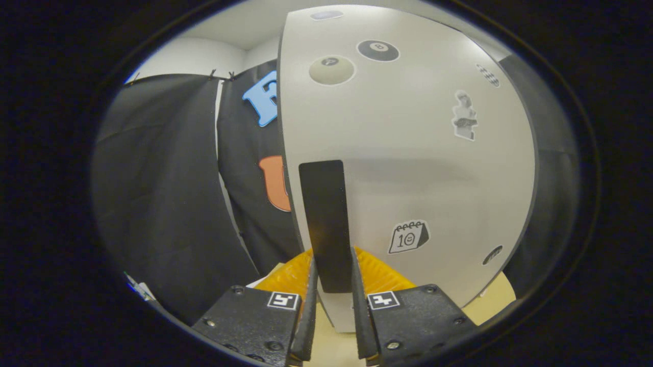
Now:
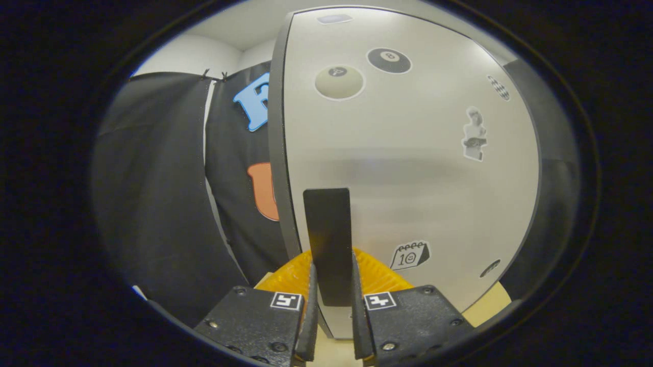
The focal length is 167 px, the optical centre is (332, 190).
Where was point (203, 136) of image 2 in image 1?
[215, 135]
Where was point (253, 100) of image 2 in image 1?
[262, 97]
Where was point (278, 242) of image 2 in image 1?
[290, 232]
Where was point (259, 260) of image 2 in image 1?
[271, 251]
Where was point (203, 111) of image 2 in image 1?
[214, 110]
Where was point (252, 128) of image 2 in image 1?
[262, 124]
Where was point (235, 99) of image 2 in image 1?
[244, 96]
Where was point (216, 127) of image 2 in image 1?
[226, 124]
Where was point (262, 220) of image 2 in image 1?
[274, 212]
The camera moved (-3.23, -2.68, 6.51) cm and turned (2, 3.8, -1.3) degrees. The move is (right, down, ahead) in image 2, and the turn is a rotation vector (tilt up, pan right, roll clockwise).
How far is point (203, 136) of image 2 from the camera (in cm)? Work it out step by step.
In image 1: (215, 135)
Lens distortion: too large to triangulate
Depth ~ 67.5 cm
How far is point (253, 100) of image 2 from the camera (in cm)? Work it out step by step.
In image 1: (262, 97)
Lens distortion: too large to triangulate
Depth ~ 63.1 cm
